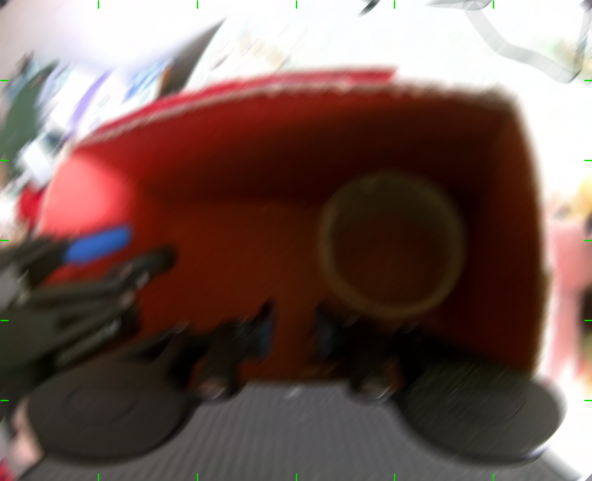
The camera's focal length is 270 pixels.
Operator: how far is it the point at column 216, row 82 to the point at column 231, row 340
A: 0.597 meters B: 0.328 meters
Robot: B: 0.328 meters
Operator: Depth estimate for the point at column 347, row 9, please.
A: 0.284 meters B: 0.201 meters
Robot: A: 0.284 meters
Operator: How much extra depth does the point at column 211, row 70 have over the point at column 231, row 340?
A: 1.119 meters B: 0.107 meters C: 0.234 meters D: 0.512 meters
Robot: C: 0.234 meters
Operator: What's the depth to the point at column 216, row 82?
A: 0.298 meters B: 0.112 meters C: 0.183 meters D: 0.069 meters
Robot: A: 0.298 meters
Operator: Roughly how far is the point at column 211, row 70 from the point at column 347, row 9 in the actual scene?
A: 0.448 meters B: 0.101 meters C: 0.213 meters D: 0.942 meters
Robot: C: 0.213 meters
